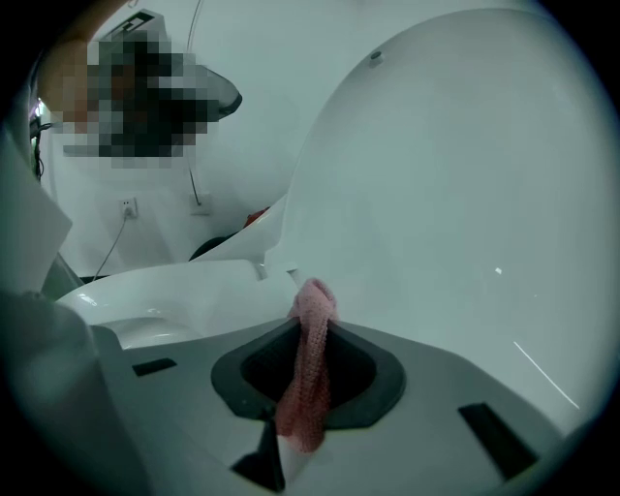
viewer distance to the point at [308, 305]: 10.5 centimeters
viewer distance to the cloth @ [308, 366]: 8.5 centimeters
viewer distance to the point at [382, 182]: 10.5 centimeters
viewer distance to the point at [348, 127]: 12.8 centimeters
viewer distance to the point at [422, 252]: 8.0 centimeters
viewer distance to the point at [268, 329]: 8.1 centimeters
